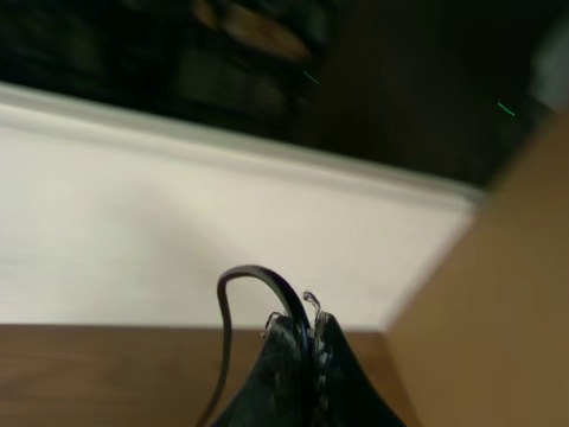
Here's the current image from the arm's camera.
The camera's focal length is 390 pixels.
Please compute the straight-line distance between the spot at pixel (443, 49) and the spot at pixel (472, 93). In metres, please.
They're about 0.086 metres apart.
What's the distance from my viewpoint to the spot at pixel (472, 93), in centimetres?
58.0 centimetres.
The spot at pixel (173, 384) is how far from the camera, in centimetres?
I'd say 62.6 centimetres.
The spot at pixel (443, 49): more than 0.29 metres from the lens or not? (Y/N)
Y
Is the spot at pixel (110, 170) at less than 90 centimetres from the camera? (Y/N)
Y
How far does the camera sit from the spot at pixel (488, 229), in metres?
I'd say 0.656 metres.
